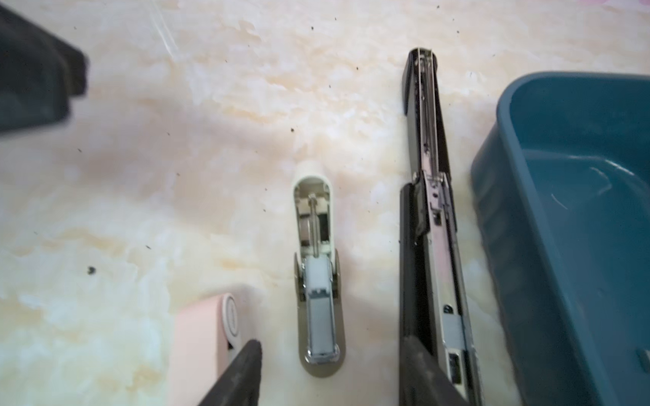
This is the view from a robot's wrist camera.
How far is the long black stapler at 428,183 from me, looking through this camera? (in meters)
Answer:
0.173 meters, roughly.
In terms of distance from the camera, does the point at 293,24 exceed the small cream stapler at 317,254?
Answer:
Yes.
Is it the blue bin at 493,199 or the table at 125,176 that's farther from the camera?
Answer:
The table sits farther back.
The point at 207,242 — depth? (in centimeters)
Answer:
18.3 centimeters from the camera.
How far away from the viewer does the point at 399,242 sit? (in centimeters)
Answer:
The depth is 18.2 centimeters.
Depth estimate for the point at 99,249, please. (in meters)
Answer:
Close to 0.181 meters.
